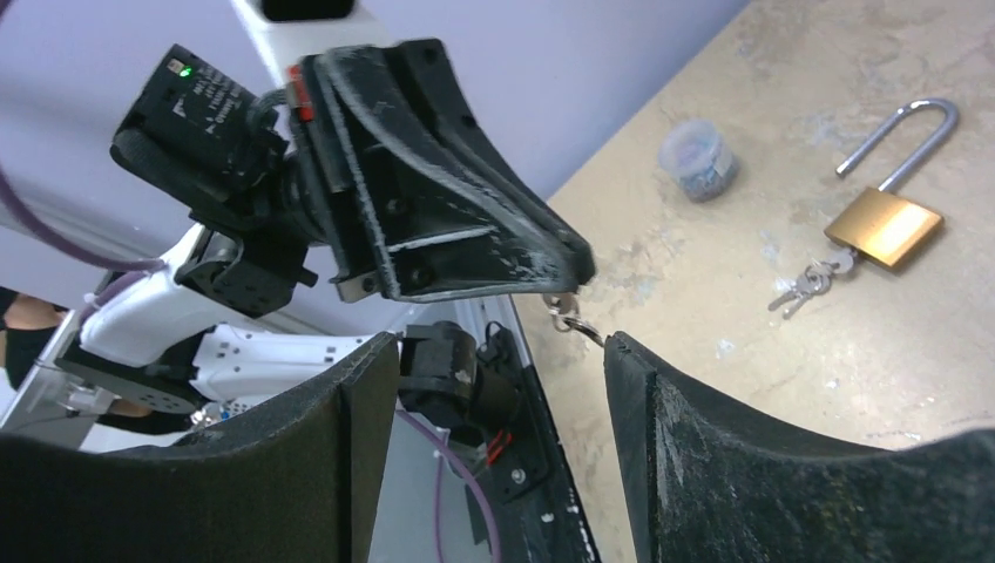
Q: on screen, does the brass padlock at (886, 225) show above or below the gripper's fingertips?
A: In the 2D image, the brass padlock at (886, 225) is above the gripper's fingertips.
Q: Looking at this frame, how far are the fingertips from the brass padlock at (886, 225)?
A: The fingertips are 34 centimetres from the brass padlock at (886, 225).
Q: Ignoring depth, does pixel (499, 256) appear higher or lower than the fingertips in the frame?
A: Pixel (499, 256) is higher in the frame.
